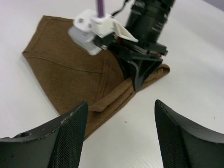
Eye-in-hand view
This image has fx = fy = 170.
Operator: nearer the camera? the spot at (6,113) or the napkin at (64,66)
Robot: The spot at (6,113).
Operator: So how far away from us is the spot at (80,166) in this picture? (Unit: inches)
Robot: 10.0 inches.
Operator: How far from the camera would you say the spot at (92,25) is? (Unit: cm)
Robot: 18.5 centimeters.
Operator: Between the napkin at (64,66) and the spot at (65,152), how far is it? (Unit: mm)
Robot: 282 millimeters.
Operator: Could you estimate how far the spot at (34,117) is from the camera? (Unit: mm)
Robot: 291 millimeters.
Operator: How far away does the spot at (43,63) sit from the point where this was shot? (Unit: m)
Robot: 0.358 meters.
